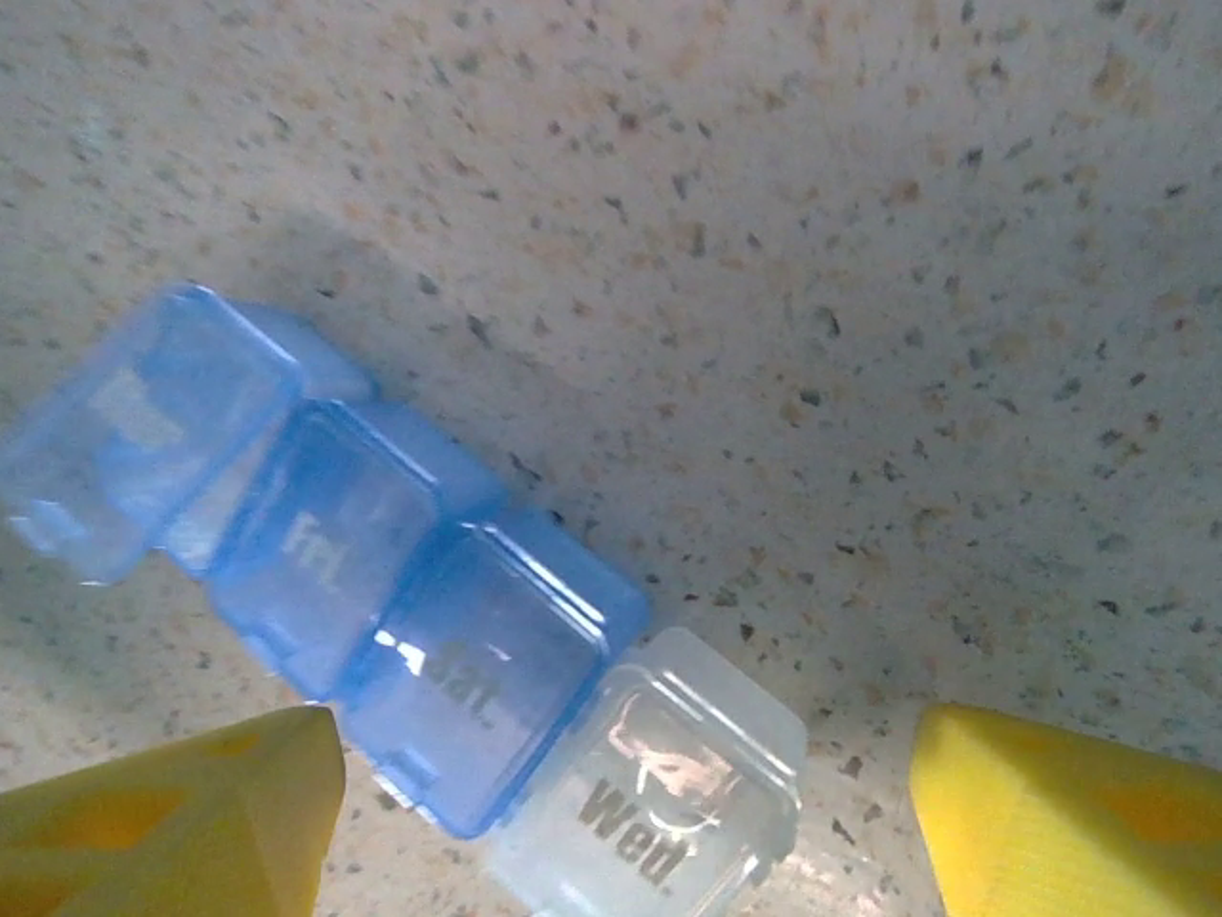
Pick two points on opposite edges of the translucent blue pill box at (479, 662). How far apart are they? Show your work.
Real span ~ 2.9 cm
Opposite edges: (394, 598), (564, 727)
Apparent span = sqrt((564 - 394)**2 + (727 - 598)**2) = 213 px
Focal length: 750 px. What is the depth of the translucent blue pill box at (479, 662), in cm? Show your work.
Depth = focal length * real span / apparent span = 750 * 2.9 / 213 = 10.2 cm
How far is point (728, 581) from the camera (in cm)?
11.1
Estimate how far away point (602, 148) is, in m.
0.11
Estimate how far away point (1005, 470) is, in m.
0.10
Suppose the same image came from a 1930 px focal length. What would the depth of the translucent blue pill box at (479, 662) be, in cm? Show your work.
Depth = focal length * real span / apparent span = 1930 * 2.9 / 213 = 26.3 cm
